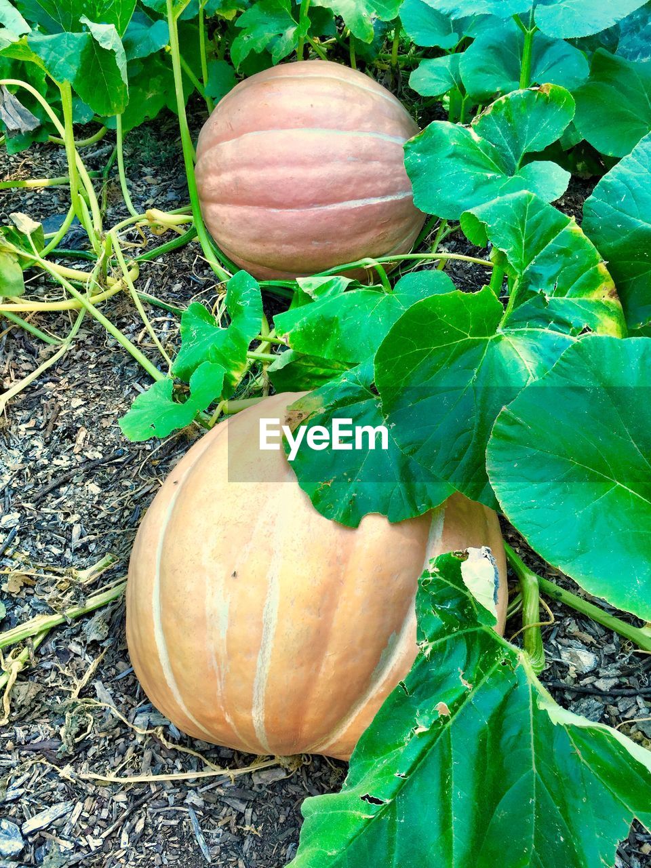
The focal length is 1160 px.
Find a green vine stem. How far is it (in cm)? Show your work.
Position in the image: (403, 258)
Opposite edges: (267, 282), (493, 263)
Size in pixels = √((493 - 267)² + (282 - 263)²) = 227 px
Actual size ≈ 32.5 cm
Depth = focal length × actual size / size in pixels = 1160 × 32.5 / 227 = 166.1 cm
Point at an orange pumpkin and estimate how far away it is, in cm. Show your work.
Position in the image: (278, 599)
Opposite edges: (127, 597), (504, 601)
Size in pixels = √((504 - 127)² + (601 - 597)²) = 377 px
Actual size ≈ 48.4 cm
Depth = focal length × actual size / size in pixels = 1160 × 48.4 / 377 = 148.9 cm
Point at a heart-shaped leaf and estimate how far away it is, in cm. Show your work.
Position in the image: (456, 380)
Opposite edges: (427, 468), (488, 288)
Size in pixels = √((488 - 427)² + (468 - 288)²) = 190 px
Actual size ≈ 23.2 cm
Depth = focal length × actual size / size in pixels = 1160 × 23.2 / 190 = 141.6 cm
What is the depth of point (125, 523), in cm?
177.0
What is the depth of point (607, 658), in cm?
166.3
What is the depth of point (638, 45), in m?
1.82
